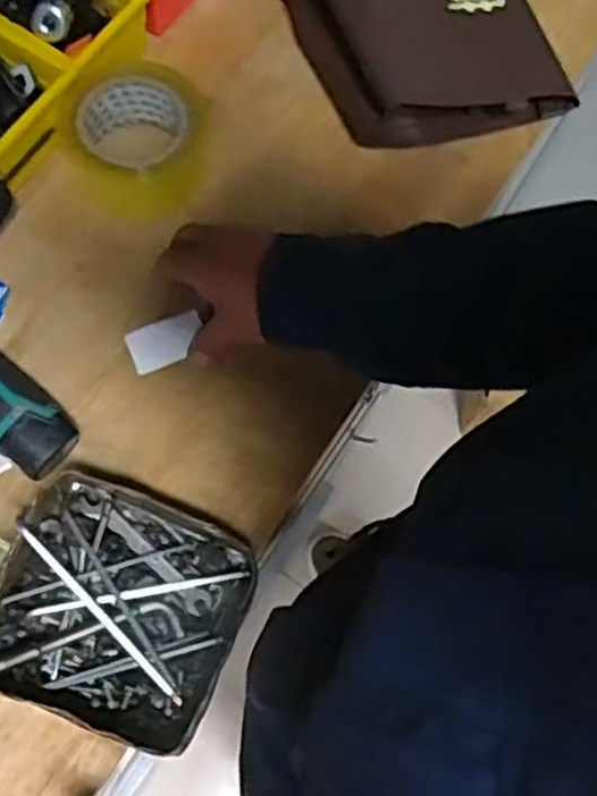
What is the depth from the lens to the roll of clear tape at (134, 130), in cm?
69.3
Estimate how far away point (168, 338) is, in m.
0.658
